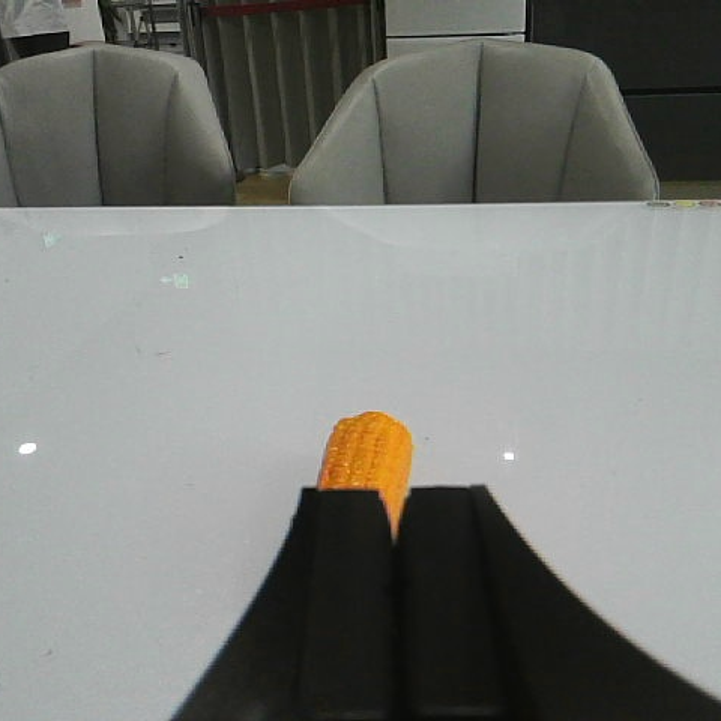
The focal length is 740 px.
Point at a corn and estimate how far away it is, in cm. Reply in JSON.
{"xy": [367, 452], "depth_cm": 36.5}
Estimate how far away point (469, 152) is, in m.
1.042
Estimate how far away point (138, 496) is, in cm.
41.2
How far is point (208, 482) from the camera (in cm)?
42.0
